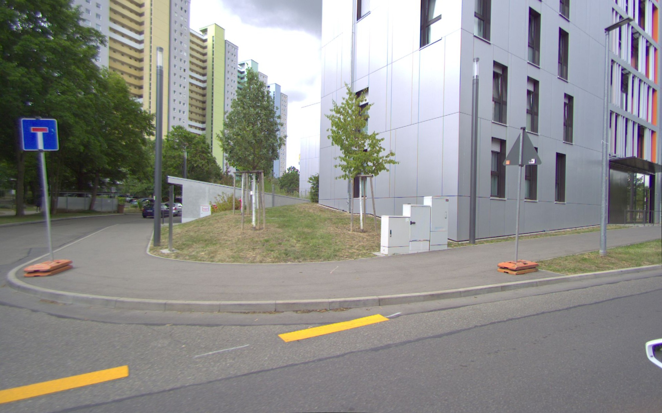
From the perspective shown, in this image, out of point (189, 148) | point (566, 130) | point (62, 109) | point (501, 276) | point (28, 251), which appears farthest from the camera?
point (189, 148)

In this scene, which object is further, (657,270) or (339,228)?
(339,228)

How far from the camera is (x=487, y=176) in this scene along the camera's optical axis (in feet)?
42.3

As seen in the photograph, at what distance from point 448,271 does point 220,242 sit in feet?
20.3

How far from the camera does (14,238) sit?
1321 centimetres

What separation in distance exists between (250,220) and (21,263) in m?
5.73

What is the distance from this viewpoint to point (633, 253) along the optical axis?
9686 millimetres

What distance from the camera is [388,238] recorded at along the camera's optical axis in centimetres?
938

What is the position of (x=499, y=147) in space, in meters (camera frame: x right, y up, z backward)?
(6.63, 2.37, -13.60)

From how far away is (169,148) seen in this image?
165ft

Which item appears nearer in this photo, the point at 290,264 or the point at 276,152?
the point at 290,264

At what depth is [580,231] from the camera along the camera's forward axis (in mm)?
14183

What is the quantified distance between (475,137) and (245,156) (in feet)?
27.5

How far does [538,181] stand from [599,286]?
10.0 metres

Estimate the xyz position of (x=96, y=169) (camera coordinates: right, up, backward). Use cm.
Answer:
(-2614, 422, -3741)

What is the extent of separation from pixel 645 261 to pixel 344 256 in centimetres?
779

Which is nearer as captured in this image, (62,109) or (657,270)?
(657,270)

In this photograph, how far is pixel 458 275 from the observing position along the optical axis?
6.65 m

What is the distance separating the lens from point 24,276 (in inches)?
237

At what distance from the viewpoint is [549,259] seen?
27.9ft

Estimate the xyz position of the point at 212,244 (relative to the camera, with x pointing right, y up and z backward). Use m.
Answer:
(-3.39, -0.95, -9.52)

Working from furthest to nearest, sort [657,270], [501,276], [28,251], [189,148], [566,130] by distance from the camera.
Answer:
1. [189,148]
2. [566,130]
3. [28,251]
4. [657,270]
5. [501,276]

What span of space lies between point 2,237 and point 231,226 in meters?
9.70
